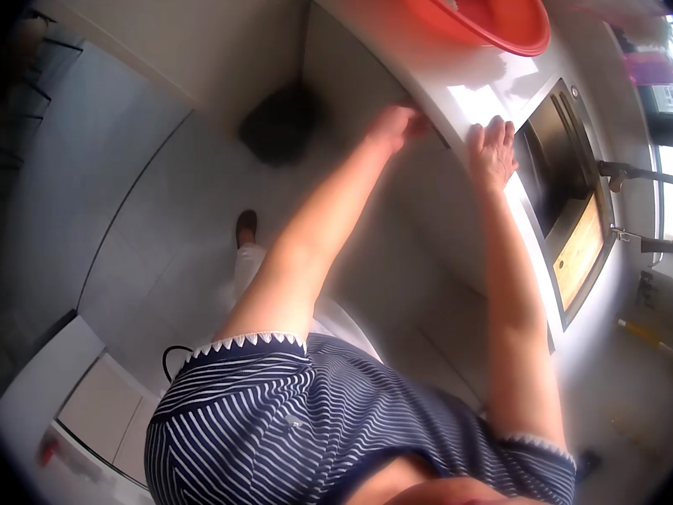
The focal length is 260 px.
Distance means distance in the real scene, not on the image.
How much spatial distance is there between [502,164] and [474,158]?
0.161ft

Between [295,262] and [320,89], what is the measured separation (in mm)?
621

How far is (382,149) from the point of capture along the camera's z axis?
1.144 ft

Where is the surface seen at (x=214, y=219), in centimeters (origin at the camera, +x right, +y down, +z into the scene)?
(-55.9, -14.6, 108.7)

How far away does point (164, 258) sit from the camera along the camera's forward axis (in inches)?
40.07

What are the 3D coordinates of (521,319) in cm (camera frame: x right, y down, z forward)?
(20.6, 7.7, 22.9)

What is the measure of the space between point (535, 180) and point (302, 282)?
76.6 cm

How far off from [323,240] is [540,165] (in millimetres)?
758

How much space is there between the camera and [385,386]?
9.26 inches

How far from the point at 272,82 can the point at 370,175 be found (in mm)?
591

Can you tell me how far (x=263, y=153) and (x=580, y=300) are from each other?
126.1 centimetres

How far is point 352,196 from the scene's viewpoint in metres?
0.33

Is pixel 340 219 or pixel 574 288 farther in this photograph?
pixel 574 288

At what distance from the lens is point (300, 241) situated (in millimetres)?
280

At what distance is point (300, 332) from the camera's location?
20.8cm

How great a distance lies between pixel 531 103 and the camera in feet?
1.11

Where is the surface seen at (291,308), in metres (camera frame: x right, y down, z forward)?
(-0.039, 0.049, 0.220)

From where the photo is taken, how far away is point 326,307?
78.0 centimetres

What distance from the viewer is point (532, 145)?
22.28 inches
